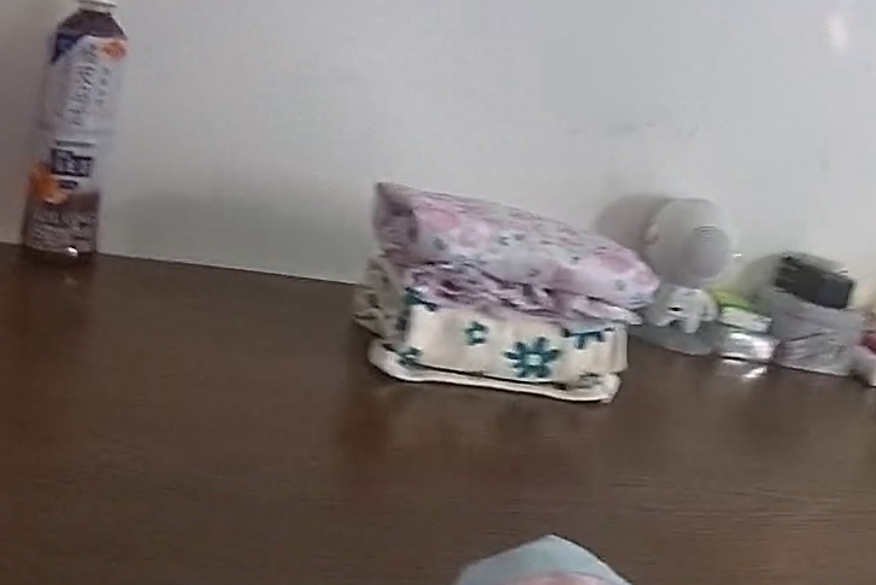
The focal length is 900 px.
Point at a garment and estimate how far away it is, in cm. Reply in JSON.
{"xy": [417, 224], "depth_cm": 53.8}
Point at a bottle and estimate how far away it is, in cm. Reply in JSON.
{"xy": [89, 45], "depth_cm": 55.7}
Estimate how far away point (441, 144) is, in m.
0.74
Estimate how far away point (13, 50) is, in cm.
59.5
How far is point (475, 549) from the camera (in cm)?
38.6
